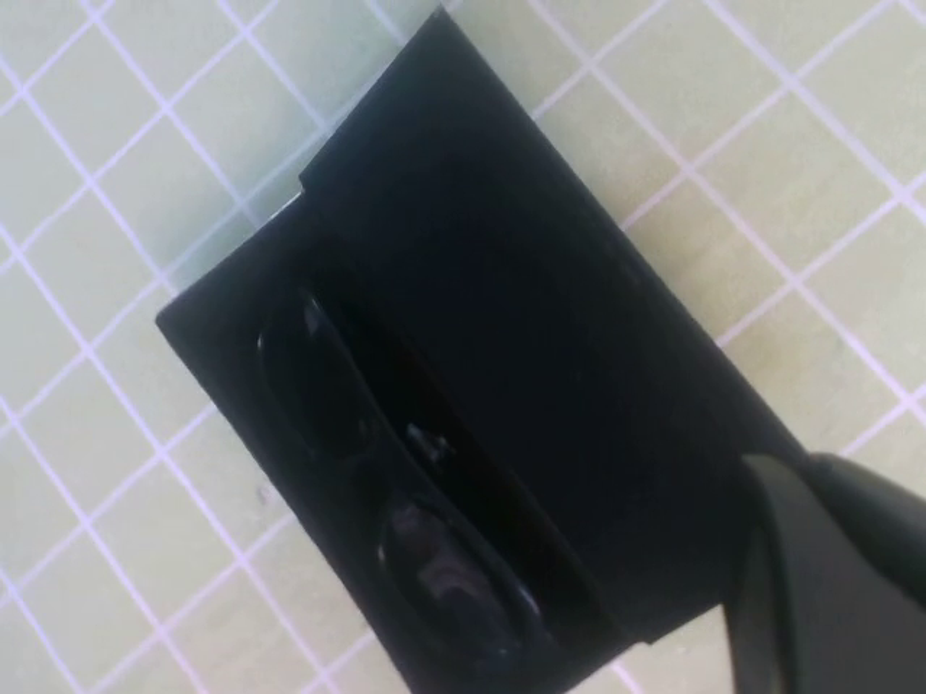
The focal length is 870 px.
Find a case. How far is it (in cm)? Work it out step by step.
Location: (536, 334)
Endpoints: (301, 195), (661, 635)
Size in the image = sqrt((661 - 301)^2 + (635 - 195)^2) = 569 px
Actual size ≈ 16.8 cm
Distance = focal length * actual size / size in the image = 870 * 16.8 / 569 = 25.7 cm
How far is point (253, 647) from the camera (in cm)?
31.7
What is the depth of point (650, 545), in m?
0.239
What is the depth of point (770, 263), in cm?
28.6
